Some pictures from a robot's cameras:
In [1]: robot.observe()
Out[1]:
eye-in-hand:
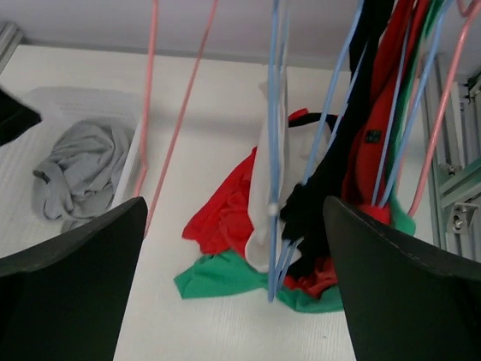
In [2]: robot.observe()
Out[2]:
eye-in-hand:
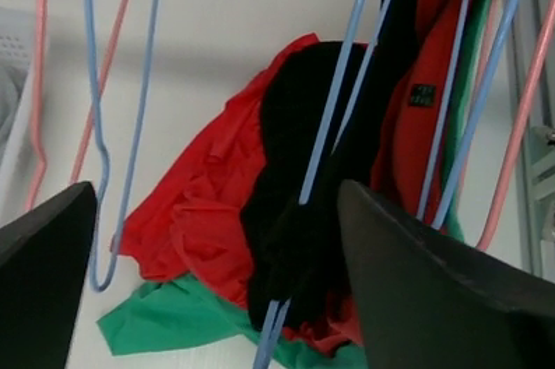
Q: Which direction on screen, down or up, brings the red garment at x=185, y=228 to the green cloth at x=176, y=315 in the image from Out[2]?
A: Down.
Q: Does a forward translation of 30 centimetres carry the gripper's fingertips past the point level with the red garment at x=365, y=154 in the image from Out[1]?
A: Yes.
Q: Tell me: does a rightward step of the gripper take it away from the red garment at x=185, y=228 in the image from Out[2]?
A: Yes.
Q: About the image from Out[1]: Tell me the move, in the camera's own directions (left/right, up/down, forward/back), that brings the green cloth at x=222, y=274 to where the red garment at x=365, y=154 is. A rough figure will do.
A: Right 17 centimetres, up 19 centimetres and back 18 centimetres.
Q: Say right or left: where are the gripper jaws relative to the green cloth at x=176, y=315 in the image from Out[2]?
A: Right.
